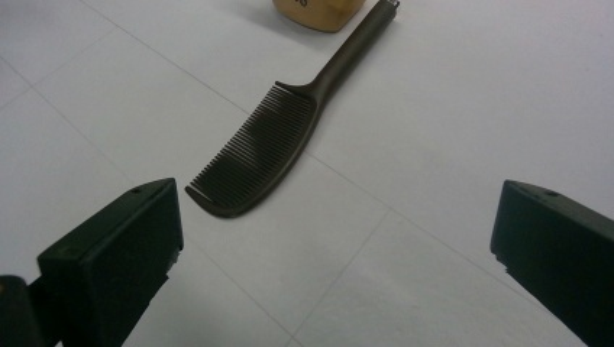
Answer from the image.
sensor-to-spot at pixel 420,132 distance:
21.5 cm
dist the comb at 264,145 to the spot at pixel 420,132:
10.8 cm
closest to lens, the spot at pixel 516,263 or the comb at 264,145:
the spot at pixel 516,263
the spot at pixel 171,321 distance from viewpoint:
17.7 cm
